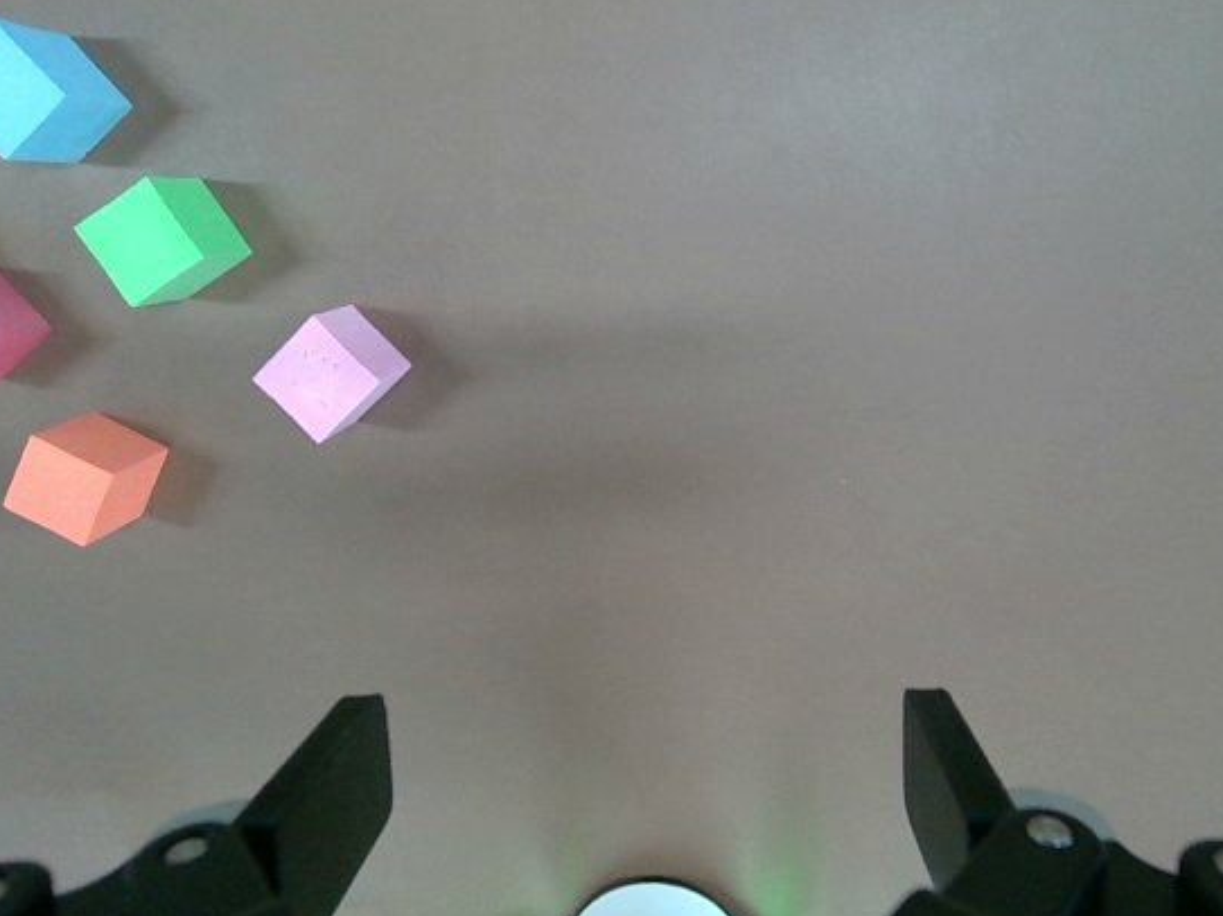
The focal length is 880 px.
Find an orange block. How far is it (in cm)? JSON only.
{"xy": [84, 477], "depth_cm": 57.9}
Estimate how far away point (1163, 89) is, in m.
0.559
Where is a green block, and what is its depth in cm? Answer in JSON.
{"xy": [165, 240], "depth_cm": 54.4}
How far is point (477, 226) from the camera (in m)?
0.595
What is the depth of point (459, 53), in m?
0.571
